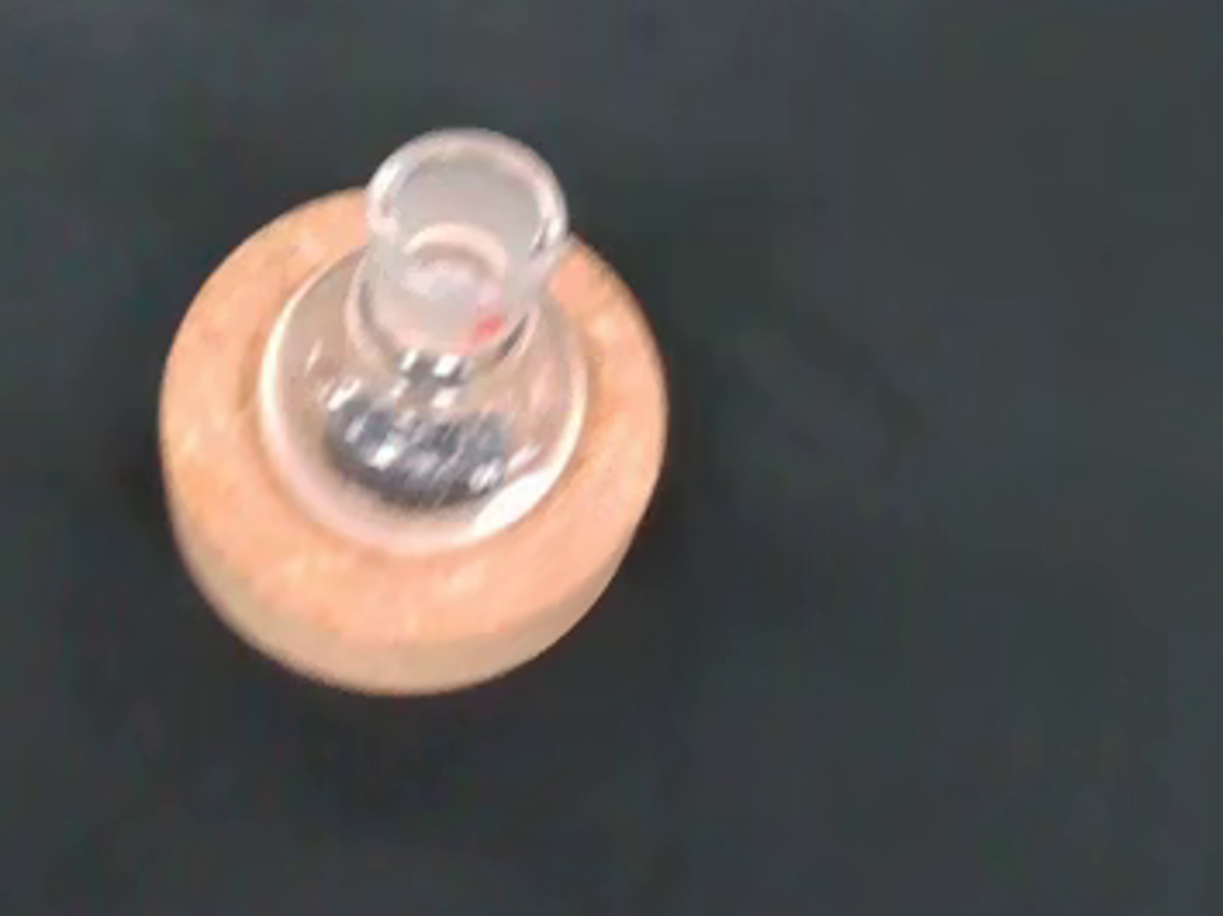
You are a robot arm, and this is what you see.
Edge to edge, the round-bottom flask spans 2 inches.
The z-distance from the camera to the round-bottom flask is 12 inches.
